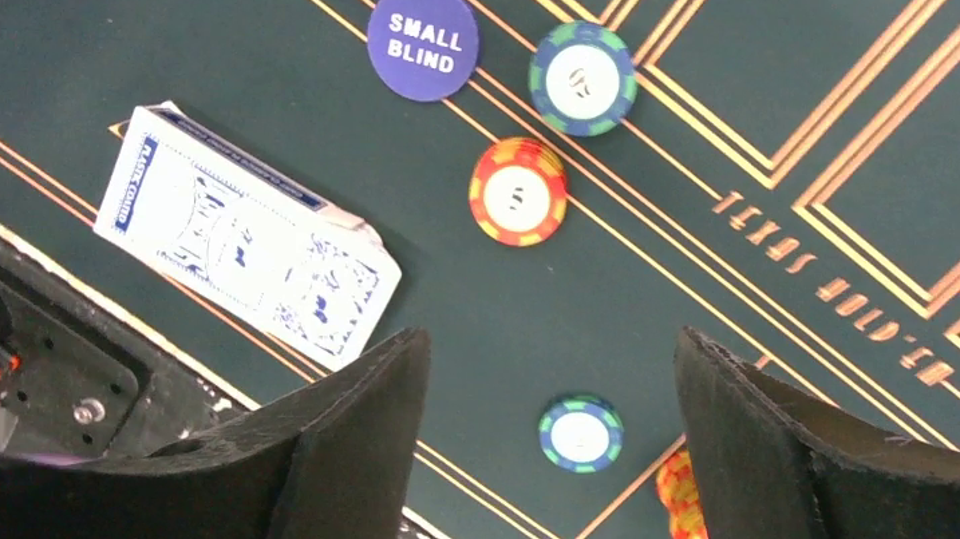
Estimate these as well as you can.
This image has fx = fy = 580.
**Question:** If the image were flipped so that up becomes down, which side of the single teal chip @ (581,434) would the blue-backed card deck be on, right or left?
**Answer:** left

**Question:** Counting the blue-backed card deck and the single teal chip @ (581,434), how many lie further right in the image than the single teal chip @ (581,434): one or none?
**Answer:** none

